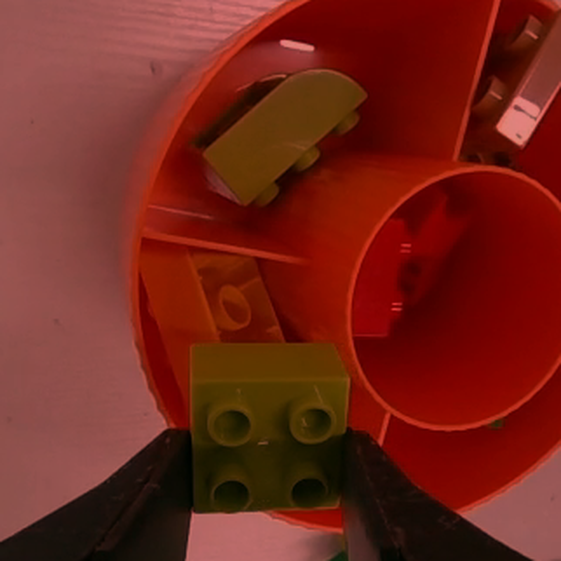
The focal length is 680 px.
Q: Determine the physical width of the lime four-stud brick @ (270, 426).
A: roughly 3.1 centimeters
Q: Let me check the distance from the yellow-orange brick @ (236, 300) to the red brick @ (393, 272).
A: roughly 4.5 centimeters
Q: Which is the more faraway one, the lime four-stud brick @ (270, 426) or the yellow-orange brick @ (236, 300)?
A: the yellow-orange brick
